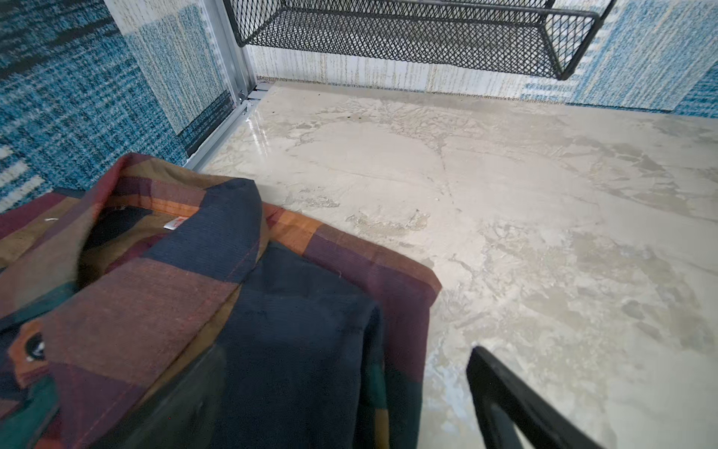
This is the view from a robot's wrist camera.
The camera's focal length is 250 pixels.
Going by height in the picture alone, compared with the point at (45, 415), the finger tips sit higher.
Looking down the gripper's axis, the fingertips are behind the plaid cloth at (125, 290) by 0.03m.
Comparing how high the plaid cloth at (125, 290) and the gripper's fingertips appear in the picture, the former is higher.
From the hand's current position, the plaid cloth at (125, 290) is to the left.
